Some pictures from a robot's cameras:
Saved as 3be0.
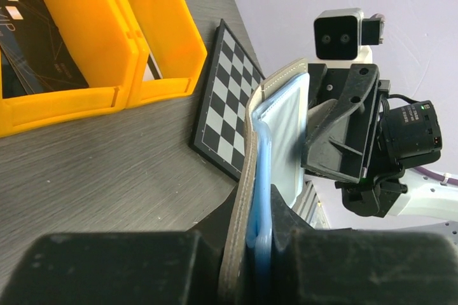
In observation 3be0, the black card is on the left.
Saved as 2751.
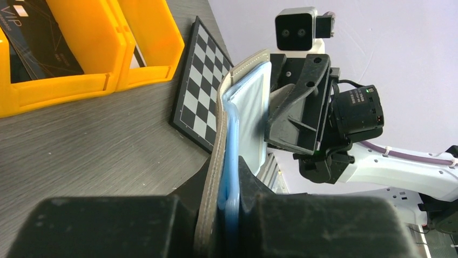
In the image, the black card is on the left.
